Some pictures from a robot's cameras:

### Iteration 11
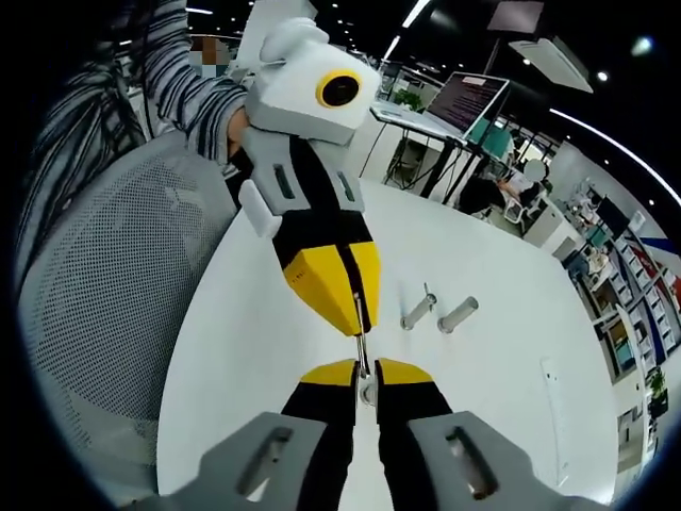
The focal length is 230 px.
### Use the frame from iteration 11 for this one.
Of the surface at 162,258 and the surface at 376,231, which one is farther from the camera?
the surface at 376,231


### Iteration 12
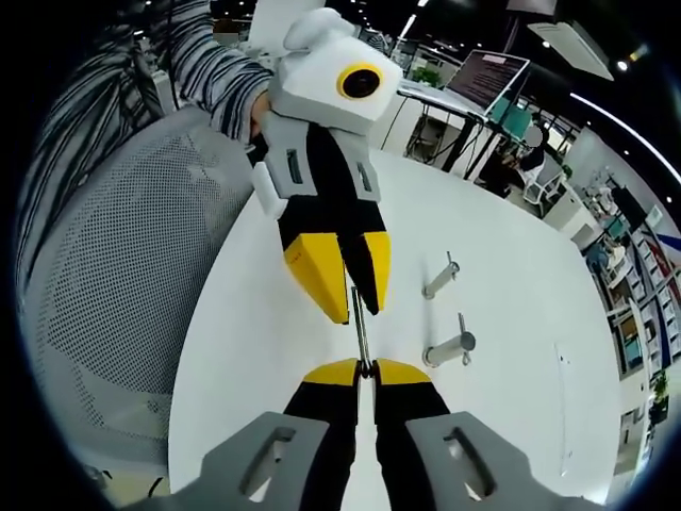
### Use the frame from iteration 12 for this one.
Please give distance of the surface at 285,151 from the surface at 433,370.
~245 mm

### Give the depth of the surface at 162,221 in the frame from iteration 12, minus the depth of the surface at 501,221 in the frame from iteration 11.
-2667 mm

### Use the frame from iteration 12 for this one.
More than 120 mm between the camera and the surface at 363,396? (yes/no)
yes

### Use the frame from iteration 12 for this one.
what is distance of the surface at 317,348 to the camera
~205 mm

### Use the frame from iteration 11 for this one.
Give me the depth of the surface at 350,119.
~131 mm

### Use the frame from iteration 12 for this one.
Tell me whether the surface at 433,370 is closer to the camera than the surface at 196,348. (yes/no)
no

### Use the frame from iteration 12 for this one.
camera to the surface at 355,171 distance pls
~145 mm

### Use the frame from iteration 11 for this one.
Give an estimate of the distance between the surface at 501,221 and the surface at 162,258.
~3643 mm

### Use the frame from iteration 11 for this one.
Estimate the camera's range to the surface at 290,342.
~218 mm

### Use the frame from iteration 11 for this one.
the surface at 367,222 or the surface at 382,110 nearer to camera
the surface at 367,222

